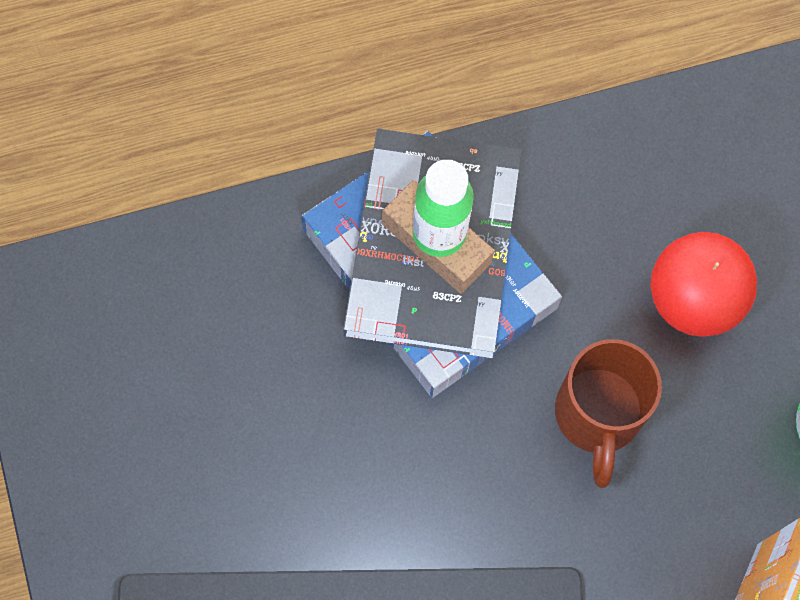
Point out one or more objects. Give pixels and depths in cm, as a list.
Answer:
- mug (608, 398): 122.4 cm

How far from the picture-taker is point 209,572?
116.6 cm

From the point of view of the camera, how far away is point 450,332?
1187 millimetres

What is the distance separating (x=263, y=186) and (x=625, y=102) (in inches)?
12.69

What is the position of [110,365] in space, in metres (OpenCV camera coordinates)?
(-0.235, 0.053, 1.226)

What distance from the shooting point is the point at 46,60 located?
2.31 meters

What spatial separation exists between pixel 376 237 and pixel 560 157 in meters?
0.19

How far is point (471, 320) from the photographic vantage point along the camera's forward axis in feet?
3.91

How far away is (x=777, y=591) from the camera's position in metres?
1.04

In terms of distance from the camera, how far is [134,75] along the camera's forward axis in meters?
2.30

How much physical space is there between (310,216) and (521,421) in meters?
0.24

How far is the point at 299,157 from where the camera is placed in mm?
2268

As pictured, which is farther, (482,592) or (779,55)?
(779,55)

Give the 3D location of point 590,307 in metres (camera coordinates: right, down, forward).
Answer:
(0.158, 0.006, 1.252)

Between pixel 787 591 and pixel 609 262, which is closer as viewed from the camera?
pixel 787 591

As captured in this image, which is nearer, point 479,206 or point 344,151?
point 479,206

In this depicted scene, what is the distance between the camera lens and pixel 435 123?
2.29 meters

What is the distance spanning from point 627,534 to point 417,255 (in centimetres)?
27.7
